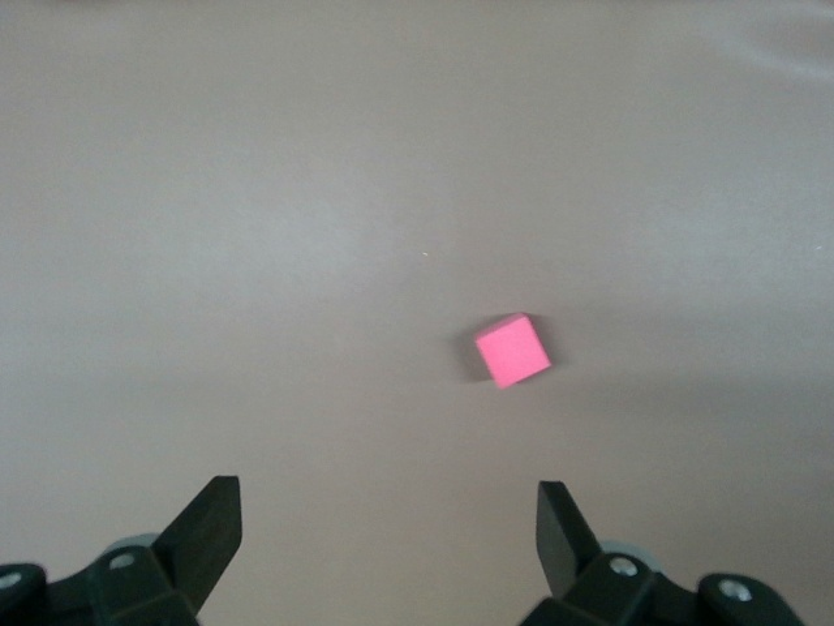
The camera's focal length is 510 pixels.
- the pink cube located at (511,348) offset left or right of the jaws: 105 millimeters right
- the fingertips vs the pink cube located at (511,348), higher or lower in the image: lower
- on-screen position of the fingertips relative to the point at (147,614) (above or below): above
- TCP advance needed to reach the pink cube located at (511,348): 373 millimeters
